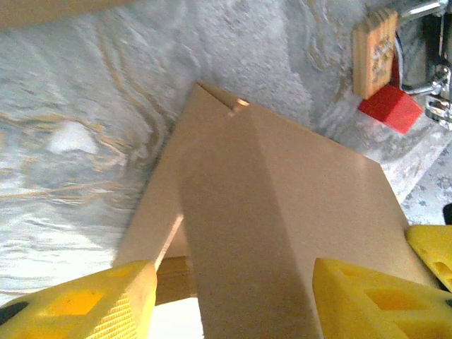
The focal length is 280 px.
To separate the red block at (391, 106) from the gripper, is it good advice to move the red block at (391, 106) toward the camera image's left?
No.
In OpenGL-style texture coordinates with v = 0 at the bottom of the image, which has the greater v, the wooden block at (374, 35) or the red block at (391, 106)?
The wooden block.
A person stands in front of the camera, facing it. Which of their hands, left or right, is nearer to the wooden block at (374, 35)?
Left.
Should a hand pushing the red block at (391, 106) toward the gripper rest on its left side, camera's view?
No.
